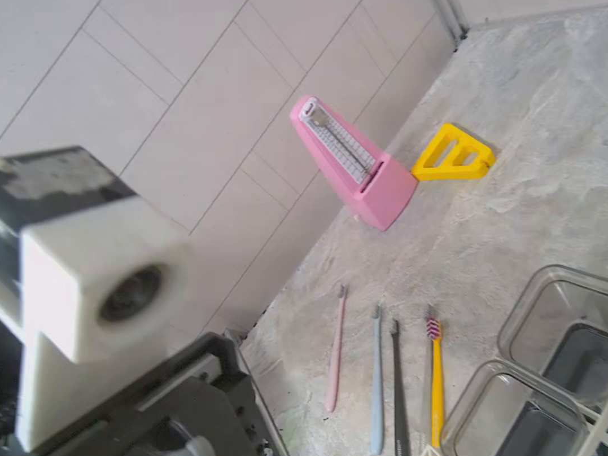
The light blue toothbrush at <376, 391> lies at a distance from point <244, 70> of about 524 mm.
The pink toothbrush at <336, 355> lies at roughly 522 mm from the camera.
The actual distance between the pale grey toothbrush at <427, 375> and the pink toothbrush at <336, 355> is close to 152 mm.
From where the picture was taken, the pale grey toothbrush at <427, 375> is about 403 mm away.
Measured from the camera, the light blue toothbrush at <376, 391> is 439 mm away.
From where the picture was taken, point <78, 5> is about 600 mm away.
